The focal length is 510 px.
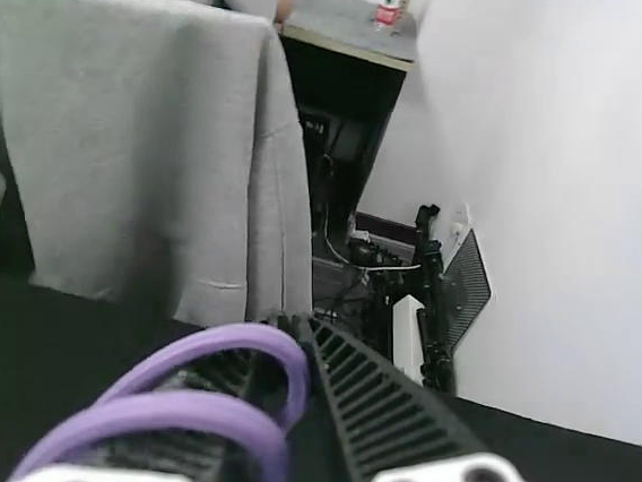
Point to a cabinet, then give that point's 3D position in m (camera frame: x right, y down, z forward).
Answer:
(345,23), at (0.065, -0.581, 1.356)

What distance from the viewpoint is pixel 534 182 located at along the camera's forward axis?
1.153 m

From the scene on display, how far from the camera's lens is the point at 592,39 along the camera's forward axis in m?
1.041

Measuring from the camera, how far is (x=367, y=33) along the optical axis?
134.6cm

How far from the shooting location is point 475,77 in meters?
1.521

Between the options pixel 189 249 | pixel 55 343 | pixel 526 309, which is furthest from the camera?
pixel 526 309

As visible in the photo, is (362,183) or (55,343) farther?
(362,183)

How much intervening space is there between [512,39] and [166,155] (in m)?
1.171

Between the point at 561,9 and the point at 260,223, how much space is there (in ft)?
3.326

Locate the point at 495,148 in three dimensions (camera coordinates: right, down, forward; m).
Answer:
(0.487, -0.257, 1.418)

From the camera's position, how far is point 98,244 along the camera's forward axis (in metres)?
0.653

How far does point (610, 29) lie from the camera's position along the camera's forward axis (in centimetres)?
98.3

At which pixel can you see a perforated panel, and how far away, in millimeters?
(468, 284), 1375 millimeters

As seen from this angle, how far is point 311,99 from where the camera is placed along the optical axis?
1.625 meters

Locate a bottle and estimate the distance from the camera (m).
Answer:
(395,0), 1.492 m

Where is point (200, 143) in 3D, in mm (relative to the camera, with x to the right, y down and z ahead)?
(-139, -113, 588)

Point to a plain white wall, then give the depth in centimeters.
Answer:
(557, 192), 104.0 centimeters

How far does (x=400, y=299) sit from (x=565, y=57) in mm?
772

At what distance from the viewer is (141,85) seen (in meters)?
0.544

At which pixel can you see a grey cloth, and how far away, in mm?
(118, 137), 579 mm

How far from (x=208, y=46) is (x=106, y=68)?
4.38 inches

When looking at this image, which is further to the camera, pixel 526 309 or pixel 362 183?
pixel 362 183
